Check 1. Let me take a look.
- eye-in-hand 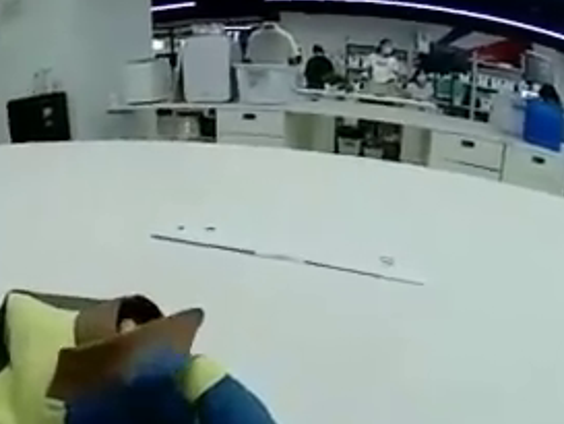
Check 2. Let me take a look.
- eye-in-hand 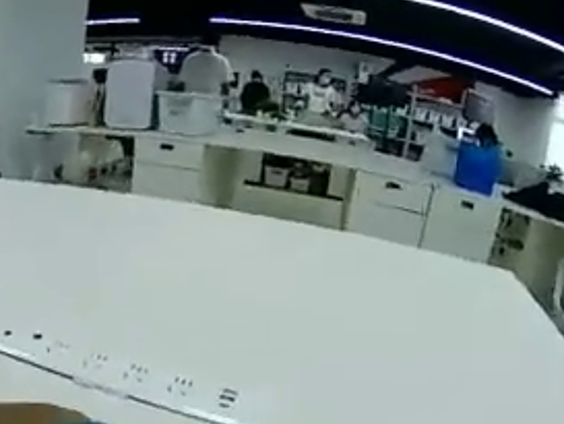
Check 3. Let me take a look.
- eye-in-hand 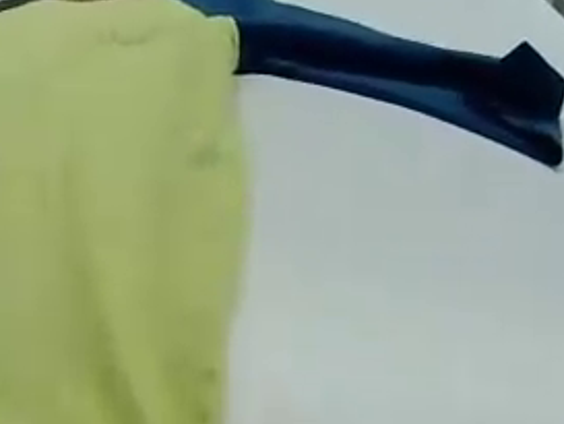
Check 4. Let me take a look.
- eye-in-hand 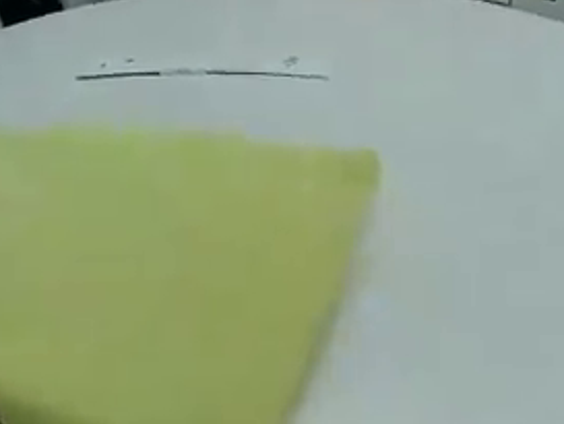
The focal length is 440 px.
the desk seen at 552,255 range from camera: 200 millimetres
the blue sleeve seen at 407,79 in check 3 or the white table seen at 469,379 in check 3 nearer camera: the white table
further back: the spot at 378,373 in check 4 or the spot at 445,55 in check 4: the spot at 445,55 in check 4
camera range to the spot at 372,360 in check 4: 156 millimetres
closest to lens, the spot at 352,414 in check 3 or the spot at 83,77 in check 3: the spot at 352,414 in check 3
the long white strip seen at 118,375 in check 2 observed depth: 342 millimetres
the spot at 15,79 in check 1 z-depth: 2518 millimetres
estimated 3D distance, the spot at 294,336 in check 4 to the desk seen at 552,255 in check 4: 149 millimetres
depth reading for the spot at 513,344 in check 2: 539 millimetres
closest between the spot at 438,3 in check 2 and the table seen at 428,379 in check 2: the table seen at 428,379 in check 2
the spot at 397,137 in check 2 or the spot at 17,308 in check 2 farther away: the spot at 397,137 in check 2
